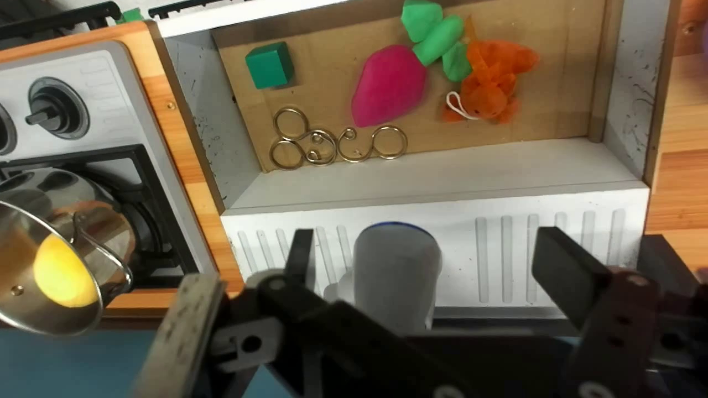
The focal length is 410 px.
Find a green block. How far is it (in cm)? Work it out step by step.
Location: (270, 65)
Endpoints: (249, 72), (291, 61)
Apparent size = sqrt((291 - 249)**2 + (72 - 61)**2) = 43 px
True size ~ 4.0 cm
Distance from the camera = focal length * true size / apparent size = 410 * 4.0 / 43 = 38.1 cm
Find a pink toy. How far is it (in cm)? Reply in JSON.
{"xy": [390, 85], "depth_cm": 33.6}
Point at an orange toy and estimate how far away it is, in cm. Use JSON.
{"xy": [492, 77], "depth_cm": 32.0}
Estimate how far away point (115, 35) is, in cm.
30.3
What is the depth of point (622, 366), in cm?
7.8
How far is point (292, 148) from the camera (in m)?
0.435
